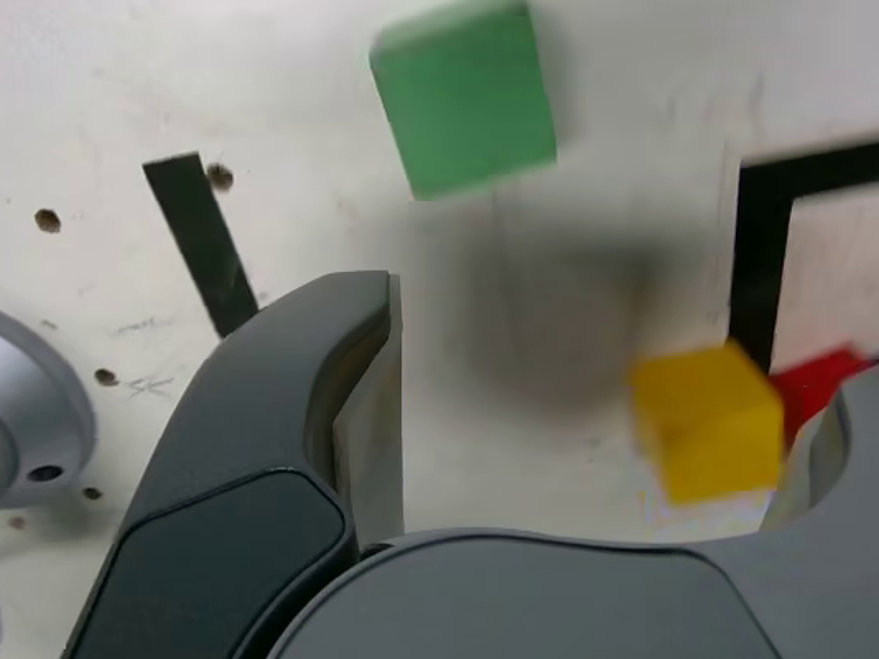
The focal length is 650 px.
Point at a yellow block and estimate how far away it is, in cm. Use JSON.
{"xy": [708, 412], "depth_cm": 21.8}
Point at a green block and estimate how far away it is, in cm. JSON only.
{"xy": [456, 70], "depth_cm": 15.5}
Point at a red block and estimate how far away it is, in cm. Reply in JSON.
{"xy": [807, 384], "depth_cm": 24.4}
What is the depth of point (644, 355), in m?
0.25
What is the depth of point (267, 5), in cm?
18.3
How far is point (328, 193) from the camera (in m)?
0.21
